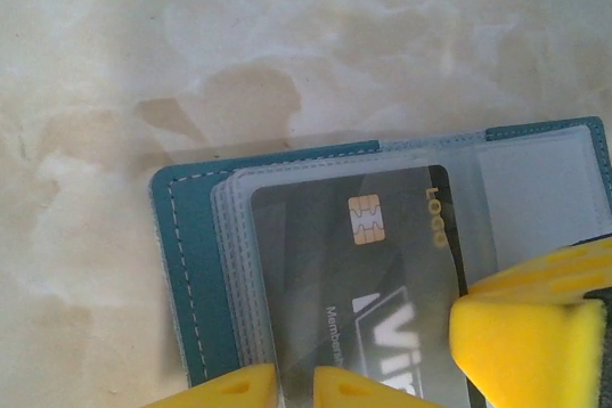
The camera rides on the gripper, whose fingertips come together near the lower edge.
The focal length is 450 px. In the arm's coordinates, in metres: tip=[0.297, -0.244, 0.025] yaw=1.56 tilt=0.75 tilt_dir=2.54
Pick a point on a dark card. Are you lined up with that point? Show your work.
Dark card: at (320, 277)
Going straight down, the gripper lands at: (291, 387)
Offset right in the image ≈ 0.006 m
Offset up in the image ≈ 0.023 m
Image right, in the arm's axes = (cos(yaw), sin(yaw)) = (cos(1.56), sin(1.56)) = (0.011, 1.000)
Image up, in the arm's axes = (-sin(yaw), cos(yaw)) = (-1.000, 0.011)
Move = offset right × image right + offset up × image up = 0.006 × (0.011, 1.000) + 0.023 × (-1.000, 0.011) = (-0.023, 0.006) m
New position = tip + move = (0.297, -0.244) + (-0.023, 0.006) = (0.274, -0.238) m
Distance to move = √((-0.023)² + 0.006²) = 0.024 m
Lined up (within 0.02 m)? 0.024 ≥ 0.02, so no
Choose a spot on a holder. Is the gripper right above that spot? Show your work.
Holder: at (179, 277)
Going straight down, the gripper lands at: (291, 387)
Offset right in the image ≈ -0.023 m
Offset up in the image ≈ 0.023 m
Image right, in the arm's axes = (cos(yaw), sin(yaw)) = (cos(1.56), sin(1.56)) = (0.011, 1.000)
Image up, in the arm's axes = (-sin(yaw), cos(yaw)) = (-1.000, 0.011)
Move = offset right × image right + offset up × image up = -0.023 × (0.011, 1.000) + 0.023 × (-1.000, 0.011) = (-0.023, -0.023) m
New position = tip + move = (0.297, -0.244) + (-0.023, -0.023) = (0.274, -0.267) m
Distance to move = √((-0.023)² + (-0.023)²) = 0.033 m
Lined up (within 0.02 m)? 0.033 ≥ 0.02, so no
